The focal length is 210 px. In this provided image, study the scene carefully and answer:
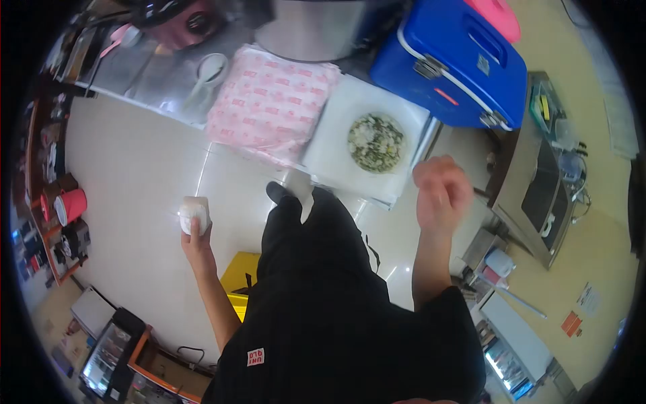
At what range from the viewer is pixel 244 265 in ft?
4.224

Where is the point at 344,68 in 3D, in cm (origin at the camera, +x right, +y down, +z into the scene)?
(4.1, -36.3, 46.4)

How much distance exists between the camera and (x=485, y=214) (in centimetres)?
170.3

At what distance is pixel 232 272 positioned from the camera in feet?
4.049

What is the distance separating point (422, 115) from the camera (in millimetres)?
494

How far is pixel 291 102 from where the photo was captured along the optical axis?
476 millimetres

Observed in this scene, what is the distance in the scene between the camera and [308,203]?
139.8cm

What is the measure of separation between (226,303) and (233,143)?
384 mm

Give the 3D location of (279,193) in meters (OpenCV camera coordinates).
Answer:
(-0.350, -0.079, 1.429)

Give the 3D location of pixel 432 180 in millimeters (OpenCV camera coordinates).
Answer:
(112, -26, 204)

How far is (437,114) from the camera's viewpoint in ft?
1.590

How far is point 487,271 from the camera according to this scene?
5.491ft

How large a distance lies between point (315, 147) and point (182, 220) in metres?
0.364

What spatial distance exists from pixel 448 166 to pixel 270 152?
414 mm

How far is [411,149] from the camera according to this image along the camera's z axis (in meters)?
0.535
